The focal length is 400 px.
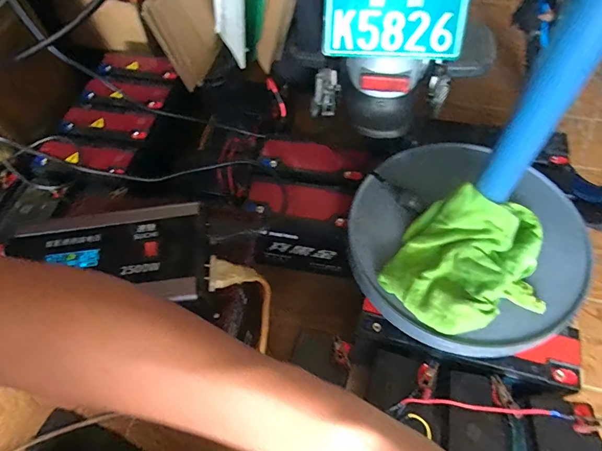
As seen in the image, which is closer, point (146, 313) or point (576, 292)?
point (146, 313)

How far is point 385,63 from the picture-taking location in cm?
50.3

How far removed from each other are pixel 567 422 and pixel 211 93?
31.26 inches

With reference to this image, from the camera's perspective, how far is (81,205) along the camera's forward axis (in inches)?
24.42

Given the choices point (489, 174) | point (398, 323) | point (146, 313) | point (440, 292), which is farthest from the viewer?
point (398, 323)

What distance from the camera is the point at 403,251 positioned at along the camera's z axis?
1.618ft

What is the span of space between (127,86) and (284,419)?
2.268 feet

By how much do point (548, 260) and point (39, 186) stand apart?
734mm

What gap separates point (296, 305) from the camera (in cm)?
69.5

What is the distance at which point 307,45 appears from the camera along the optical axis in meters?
0.659

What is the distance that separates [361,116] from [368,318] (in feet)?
0.908

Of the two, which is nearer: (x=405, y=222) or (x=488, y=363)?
(x=488, y=363)

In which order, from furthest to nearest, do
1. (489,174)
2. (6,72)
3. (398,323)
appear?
(6,72) > (398,323) > (489,174)

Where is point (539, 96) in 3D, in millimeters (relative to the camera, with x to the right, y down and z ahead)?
(191, -103, 317)

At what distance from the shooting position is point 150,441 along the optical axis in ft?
1.893

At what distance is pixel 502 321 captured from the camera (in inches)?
18.20

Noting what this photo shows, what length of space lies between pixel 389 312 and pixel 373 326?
2.7 cm

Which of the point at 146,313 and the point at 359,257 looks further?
the point at 359,257

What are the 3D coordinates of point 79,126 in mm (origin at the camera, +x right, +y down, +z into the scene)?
(-385, -173, 687)

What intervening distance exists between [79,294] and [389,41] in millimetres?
437

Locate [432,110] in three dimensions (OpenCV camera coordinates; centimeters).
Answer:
(24.3, -21.2, 73.2)

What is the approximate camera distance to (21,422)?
0.608 m

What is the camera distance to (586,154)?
83.7 centimetres
